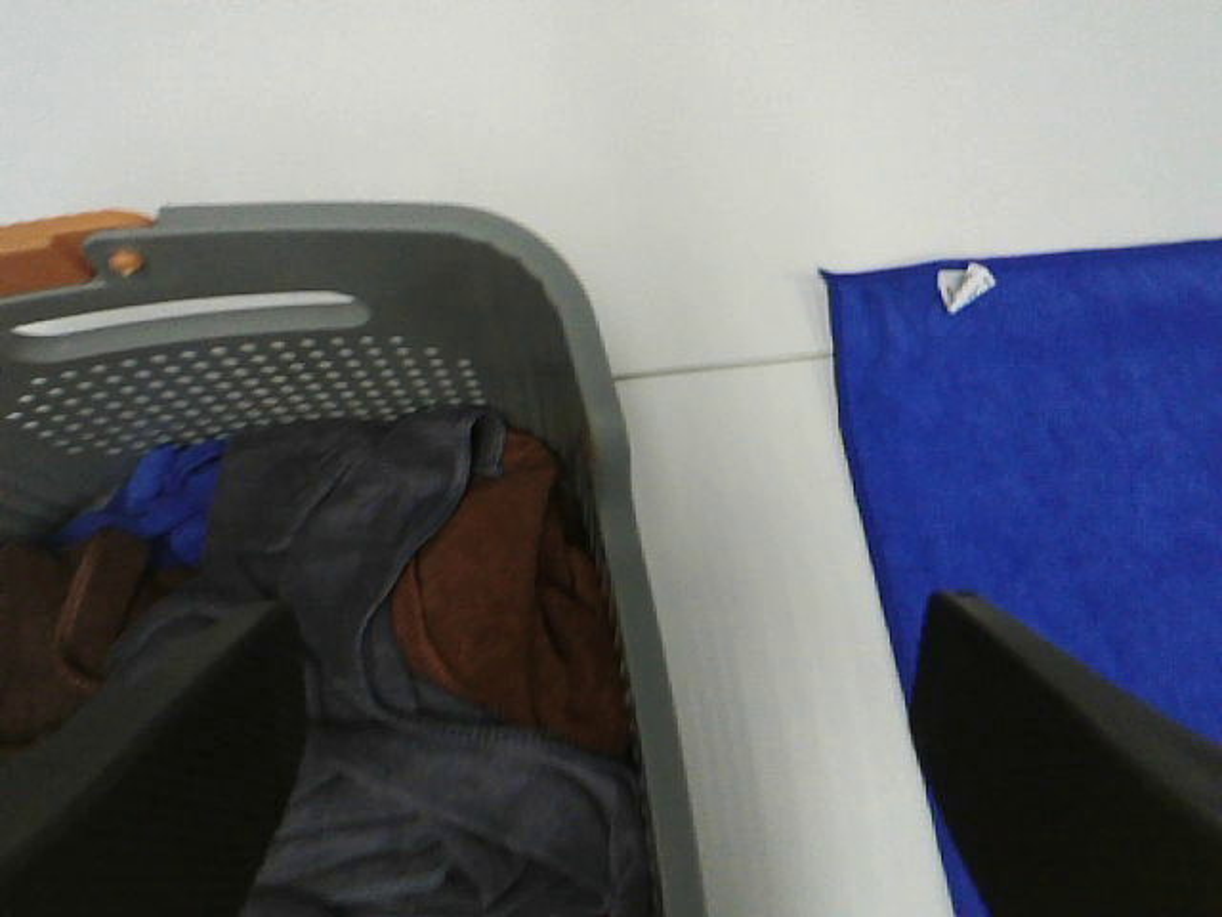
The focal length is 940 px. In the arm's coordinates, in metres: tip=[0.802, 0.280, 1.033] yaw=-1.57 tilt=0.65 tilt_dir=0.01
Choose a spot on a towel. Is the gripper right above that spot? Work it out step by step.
Towel: pixel (1070, 438)
Spot straight below the gripper: (596, 684)
Gap right in the picture ≈ 0.217 m
Gap up in the picture ≈ 0.111 m
Picture right, in the arm's axes = (cos(yaw), sin(yaw)) = (cos(-1.57), sin(-1.57)) = (0.001, -1.000)
Picture up, in the arm's axes = (-sin(yaw), cos(yaw)) = (1.000, 0.001)
Move = gap right * picture right + gap up * picture up = 0.217 * (0.001, -1.000) + 0.111 * (1.000, 0.001) = (0.111, -0.217) m
Goal = tip + move = (0.802, 0.280) + (0.111, -0.217) = (0.913, 0.063) m
Distance to move = sqrt(0.111^2 + (-0.217)^2) = 0.244 m
Lined up (within 0.02 m)? 0.244 >= 0.02, so no
